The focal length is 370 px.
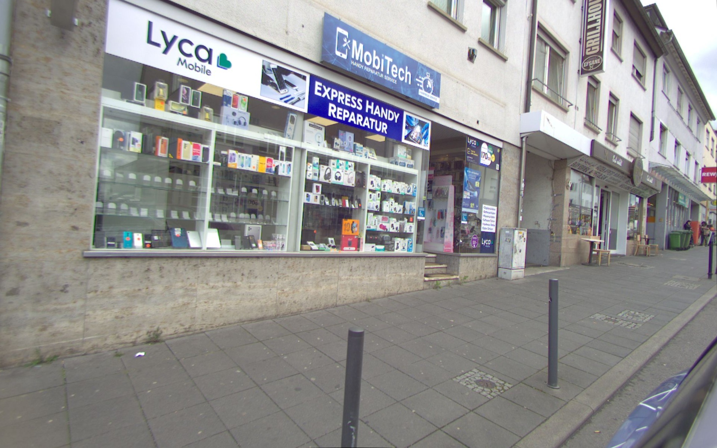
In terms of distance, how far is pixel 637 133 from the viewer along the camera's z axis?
15146 millimetres

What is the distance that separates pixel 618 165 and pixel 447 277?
8.61m

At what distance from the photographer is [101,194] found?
3.57m

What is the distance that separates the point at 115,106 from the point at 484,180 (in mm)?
7238

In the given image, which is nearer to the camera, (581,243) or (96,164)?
(96,164)

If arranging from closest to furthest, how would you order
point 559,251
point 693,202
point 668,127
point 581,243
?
point 559,251 → point 581,243 → point 668,127 → point 693,202

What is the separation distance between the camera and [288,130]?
477 cm

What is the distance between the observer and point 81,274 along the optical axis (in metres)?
3.31

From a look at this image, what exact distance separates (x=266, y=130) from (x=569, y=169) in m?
9.24

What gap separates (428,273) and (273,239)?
10.6ft

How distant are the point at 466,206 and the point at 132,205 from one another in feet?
18.5

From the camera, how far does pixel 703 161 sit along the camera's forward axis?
2591 centimetres

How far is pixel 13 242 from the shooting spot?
300cm

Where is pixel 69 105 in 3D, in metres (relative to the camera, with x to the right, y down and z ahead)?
(-2.46, -0.95, 3.21)

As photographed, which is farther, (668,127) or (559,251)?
(668,127)

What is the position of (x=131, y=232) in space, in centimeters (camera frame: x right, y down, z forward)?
(-221, 12, 370)

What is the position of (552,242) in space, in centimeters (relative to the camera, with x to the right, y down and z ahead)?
(571, 63, 1065)

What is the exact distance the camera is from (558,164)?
35.0 ft

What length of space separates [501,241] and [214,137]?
640 cm

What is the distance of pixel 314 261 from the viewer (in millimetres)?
4919

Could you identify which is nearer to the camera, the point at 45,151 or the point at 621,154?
the point at 45,151

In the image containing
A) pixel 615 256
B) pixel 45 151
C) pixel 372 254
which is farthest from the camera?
pixel 615 256

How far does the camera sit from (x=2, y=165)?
9.52 ft
